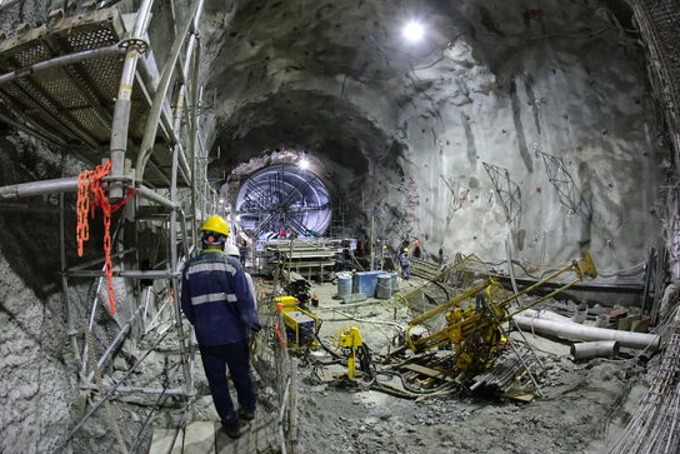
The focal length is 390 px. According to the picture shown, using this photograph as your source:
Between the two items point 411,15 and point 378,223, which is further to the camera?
point 378,223

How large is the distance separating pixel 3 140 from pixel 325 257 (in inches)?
414

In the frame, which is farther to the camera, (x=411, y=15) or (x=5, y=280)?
(x=411, y=15)

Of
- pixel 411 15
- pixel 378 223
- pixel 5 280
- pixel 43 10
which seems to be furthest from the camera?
pixel 378 223

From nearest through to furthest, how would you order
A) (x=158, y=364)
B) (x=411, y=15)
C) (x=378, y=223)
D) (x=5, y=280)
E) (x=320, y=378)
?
1. (x=5, y=280)
2. (x=158, y=364)
3. (x=320, y=378)
4. (x=411, y=15)
5. (x=378, y=223)

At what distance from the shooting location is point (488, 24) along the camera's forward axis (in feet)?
31.8

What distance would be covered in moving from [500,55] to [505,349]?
801cm

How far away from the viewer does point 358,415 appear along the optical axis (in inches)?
182

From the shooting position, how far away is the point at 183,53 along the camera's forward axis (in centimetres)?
536

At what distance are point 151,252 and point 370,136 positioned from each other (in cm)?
1154

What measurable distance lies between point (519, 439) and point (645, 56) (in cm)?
735

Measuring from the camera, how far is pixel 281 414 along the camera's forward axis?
9.11 ft

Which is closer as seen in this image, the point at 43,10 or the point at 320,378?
the point at 43,10

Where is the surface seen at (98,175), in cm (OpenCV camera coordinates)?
(-107, -23, 172)

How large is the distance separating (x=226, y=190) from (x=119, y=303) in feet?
52.2

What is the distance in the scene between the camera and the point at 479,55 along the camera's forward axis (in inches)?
418

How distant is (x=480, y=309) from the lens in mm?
5079

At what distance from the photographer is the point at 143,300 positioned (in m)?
5.13

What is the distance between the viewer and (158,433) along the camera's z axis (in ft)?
9.29

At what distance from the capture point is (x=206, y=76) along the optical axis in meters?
9.03

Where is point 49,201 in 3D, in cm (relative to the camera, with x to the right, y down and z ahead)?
(-225, -19, 300)

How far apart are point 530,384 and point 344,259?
994cm

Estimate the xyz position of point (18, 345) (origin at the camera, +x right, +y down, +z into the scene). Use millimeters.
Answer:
(-1957, 722, 2348)
